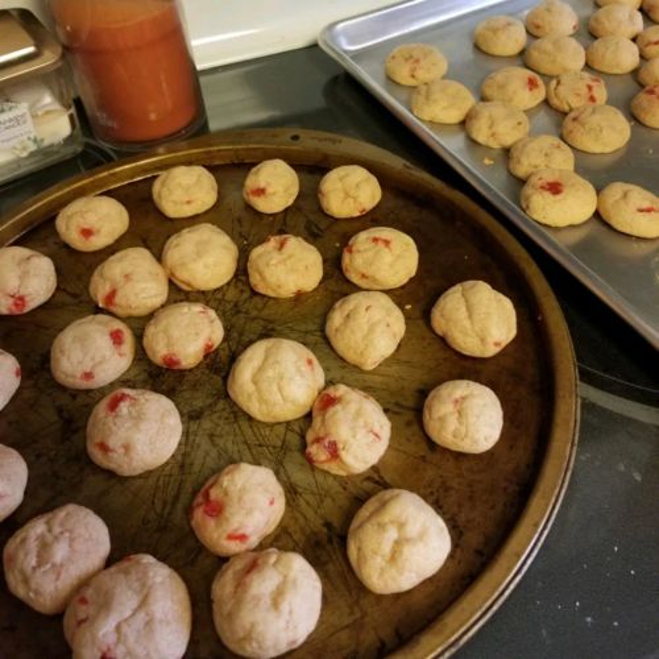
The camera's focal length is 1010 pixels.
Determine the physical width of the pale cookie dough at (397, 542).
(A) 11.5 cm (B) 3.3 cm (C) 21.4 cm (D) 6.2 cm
(B)
